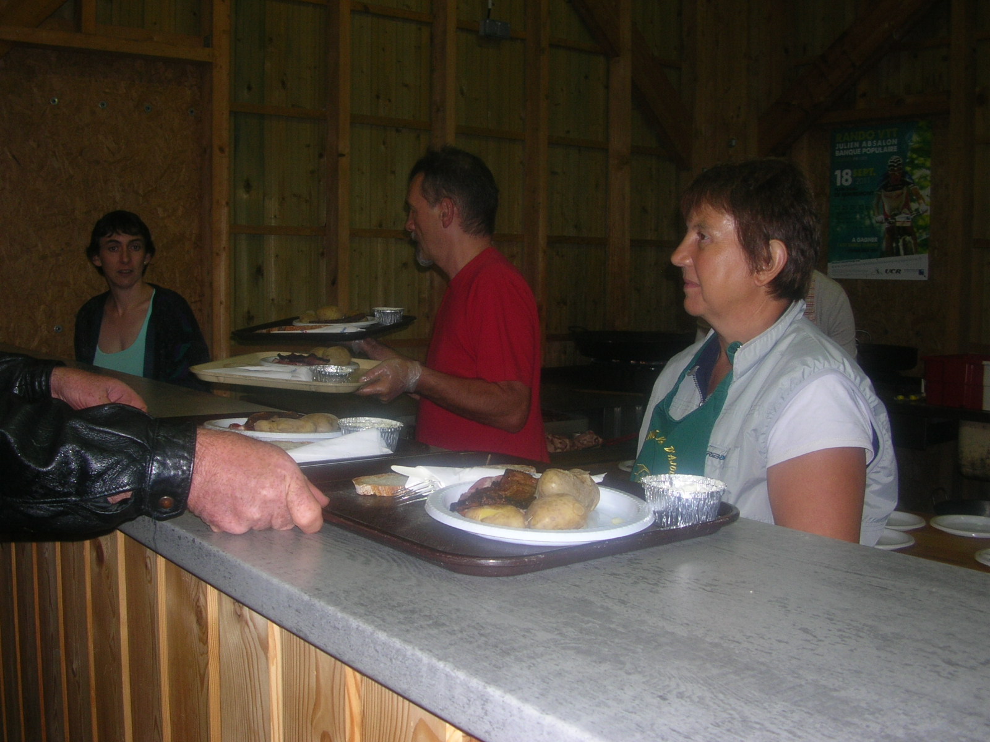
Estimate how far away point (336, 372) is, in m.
2.03
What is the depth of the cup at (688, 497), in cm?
106.6
